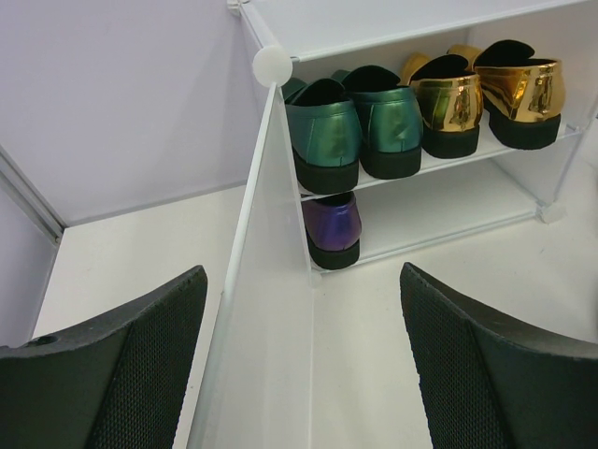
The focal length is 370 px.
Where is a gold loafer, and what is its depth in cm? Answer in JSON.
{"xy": [521, 84], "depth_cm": 44.2}
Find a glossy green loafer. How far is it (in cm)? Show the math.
Pixel: (324, 130)
Opposite edges: (316, 80), (335, 193)
Apparent size = √((335 − 316)² + (193 − 80)²) = 115 px
Physical size ≈ 13.9 cm
Distance = focal length × physical size ÷ apparent size = 370 × 13.9 ÷ 115 = 44.7 cm
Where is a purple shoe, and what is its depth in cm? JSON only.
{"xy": [333, 222], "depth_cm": 49.6}
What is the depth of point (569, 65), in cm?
47.4
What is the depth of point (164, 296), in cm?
10.7
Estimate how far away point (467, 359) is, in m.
0.09
